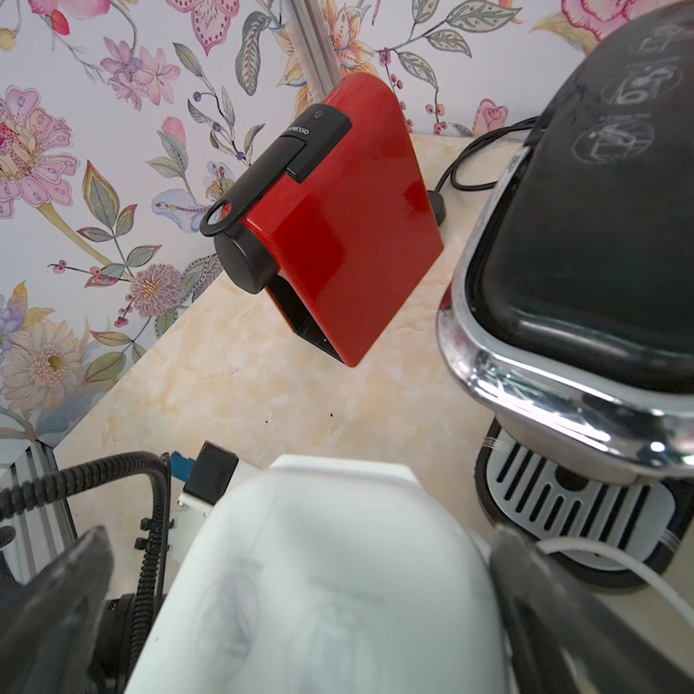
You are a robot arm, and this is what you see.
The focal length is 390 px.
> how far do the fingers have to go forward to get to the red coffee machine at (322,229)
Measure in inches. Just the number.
10.8
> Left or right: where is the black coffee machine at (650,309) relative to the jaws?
right
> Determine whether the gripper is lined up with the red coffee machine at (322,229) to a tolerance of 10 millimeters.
no
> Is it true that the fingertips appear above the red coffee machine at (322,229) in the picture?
no
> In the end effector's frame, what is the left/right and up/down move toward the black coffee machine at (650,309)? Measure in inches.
right: 3.6, then up: 1.9
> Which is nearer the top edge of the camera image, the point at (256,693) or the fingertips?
the fingertips
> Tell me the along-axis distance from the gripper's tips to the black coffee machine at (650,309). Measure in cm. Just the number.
3.1
